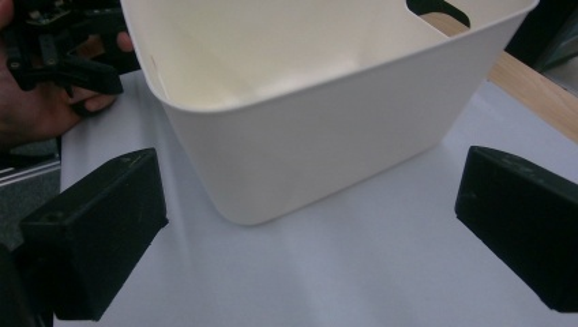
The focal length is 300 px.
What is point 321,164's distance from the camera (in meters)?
0.212

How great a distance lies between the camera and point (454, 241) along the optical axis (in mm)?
249

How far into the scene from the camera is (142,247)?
79 millimetres

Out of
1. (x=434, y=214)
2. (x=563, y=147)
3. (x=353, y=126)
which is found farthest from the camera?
(x=563, y=147)

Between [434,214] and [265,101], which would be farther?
[434,214]

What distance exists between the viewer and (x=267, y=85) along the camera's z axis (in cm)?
35.4

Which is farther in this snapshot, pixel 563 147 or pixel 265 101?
pixel 563 147

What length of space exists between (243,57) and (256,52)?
0.64 inches

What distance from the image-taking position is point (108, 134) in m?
0.332

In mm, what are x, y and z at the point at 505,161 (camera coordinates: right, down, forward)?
(56, 0, 75)

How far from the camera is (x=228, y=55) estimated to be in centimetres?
31.0

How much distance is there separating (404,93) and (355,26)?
20.2 centimetres

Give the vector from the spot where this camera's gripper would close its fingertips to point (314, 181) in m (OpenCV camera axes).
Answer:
(0.011, 0.008, 0.119)

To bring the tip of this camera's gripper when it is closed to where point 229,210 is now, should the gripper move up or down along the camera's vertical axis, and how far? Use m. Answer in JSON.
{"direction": "down", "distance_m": 0.031}

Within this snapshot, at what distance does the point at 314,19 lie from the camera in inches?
12.98

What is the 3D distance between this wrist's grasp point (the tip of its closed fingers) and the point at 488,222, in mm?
57

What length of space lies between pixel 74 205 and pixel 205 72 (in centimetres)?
26.9

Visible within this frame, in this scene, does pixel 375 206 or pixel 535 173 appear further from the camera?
pixel 375 206

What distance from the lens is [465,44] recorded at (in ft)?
0.578

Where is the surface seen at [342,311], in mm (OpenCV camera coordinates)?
(40, 110, 219)

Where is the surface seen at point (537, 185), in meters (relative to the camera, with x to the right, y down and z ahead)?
(0.056, 0.005, 0.066)

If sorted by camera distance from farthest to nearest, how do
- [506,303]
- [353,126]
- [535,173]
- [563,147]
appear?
[563,147] → [506,303] → [353,126] → [535,173]

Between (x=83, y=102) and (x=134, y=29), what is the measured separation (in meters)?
0.177

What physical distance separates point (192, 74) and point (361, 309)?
26.1cm

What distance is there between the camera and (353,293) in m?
0.226

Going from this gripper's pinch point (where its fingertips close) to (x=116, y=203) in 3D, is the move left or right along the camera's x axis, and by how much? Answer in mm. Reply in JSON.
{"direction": "left", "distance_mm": 49}

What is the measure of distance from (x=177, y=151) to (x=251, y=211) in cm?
12.9
